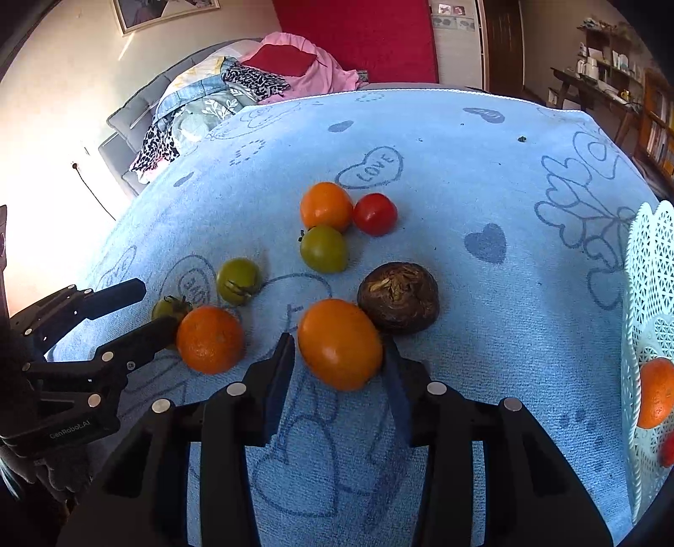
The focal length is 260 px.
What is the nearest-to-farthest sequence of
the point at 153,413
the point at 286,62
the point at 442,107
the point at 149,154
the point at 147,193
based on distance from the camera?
the point at 153,413 < the point at 442,107 < the point at 147,193 < the point at 149,154 < the point at 286,62

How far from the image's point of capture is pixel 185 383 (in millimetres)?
134

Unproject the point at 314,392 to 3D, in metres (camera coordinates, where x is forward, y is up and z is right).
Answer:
(0.119, -0.058, -0.009)

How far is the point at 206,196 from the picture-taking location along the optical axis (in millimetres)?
260

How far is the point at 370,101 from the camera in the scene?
1.200 feet

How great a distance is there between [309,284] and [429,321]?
0.08 metres

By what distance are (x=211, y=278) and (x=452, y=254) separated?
0.560ft

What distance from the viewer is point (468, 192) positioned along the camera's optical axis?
0.18 meters

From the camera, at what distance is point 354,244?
0.17 metres

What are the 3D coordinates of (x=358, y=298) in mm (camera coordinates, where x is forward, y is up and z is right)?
(130, -11, 12)

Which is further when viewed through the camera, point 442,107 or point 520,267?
point 442,107

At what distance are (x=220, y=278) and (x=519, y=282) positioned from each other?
18.3 cm

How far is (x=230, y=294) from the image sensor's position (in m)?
0.15

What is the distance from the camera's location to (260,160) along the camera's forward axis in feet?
0.93

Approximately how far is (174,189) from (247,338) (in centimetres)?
28.3

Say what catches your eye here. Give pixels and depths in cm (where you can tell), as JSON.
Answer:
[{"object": "orange fruit", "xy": [657, 394]}, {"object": "brown round fruit", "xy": [399, 297], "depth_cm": 11.6}, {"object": "orange tomato", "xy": [339, 343], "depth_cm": 9.9}, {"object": "light-blue lattice basket", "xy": [649, 269]}]

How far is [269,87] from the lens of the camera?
100.3 centimetres

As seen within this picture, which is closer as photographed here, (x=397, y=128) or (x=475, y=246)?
(x=475, y=246)
